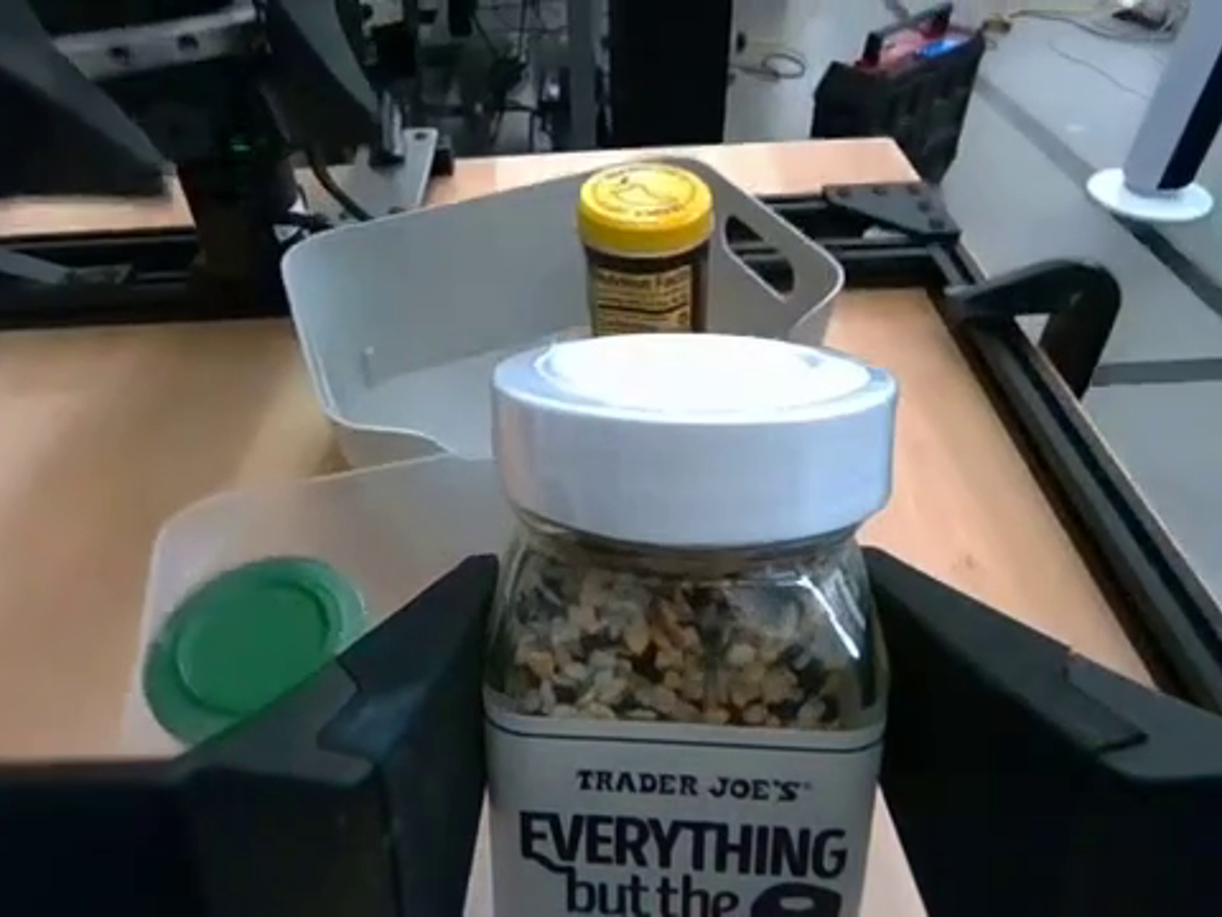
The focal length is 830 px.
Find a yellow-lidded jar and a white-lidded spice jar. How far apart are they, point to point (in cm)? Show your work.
Yellow-lidded jar: pixel (645, 220), depth ≈ 29.3 cm
White-lidded spice jar: pixel (686, 661), depth ≈ 7.8 cm
Offset across the image ≈ 10.5 cm
Depth offset = 29.3 - 7.8 = 21.5 cm
Straight-line distance = sqrt(offset across the image^2 + depth offset^2) = sqrt(10.5^2 + 21.5^2) = 23.9 cm
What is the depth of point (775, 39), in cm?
331.3
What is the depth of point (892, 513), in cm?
33.2
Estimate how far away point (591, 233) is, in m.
0.301
